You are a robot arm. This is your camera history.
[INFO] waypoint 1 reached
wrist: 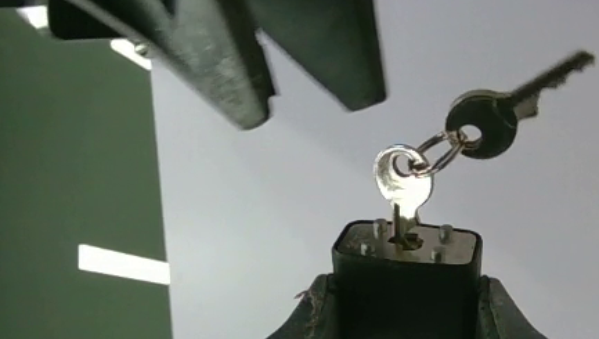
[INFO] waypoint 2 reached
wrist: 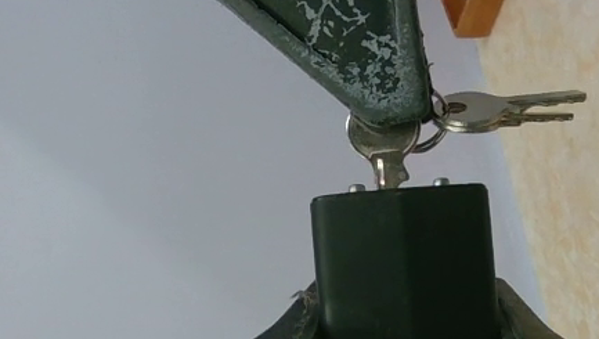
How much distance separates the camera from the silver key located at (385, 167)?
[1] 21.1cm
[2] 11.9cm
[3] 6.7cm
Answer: 2
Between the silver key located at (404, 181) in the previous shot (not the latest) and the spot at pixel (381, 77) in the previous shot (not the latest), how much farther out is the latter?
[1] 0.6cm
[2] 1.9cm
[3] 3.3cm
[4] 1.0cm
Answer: 3
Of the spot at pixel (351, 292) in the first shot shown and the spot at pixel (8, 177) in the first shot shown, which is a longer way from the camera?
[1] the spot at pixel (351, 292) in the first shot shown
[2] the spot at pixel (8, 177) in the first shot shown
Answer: 2
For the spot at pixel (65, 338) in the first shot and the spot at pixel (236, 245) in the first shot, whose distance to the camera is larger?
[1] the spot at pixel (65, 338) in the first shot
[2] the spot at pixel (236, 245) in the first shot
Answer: 1
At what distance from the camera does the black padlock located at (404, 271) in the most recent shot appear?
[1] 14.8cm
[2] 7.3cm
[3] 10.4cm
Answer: 3
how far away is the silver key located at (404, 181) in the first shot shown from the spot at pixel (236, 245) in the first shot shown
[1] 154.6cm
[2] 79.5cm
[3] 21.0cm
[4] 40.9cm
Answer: 2
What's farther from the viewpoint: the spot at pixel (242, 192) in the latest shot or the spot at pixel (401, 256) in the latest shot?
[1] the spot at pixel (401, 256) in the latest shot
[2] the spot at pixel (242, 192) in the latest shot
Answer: 2
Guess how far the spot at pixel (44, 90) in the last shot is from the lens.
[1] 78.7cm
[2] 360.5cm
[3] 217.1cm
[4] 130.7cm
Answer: 1
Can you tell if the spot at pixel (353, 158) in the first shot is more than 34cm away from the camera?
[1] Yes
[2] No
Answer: 1
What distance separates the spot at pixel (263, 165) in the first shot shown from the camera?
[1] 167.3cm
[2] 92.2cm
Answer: 2
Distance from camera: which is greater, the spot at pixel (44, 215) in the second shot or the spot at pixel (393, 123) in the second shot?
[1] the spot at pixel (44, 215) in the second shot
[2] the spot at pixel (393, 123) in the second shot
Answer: 1
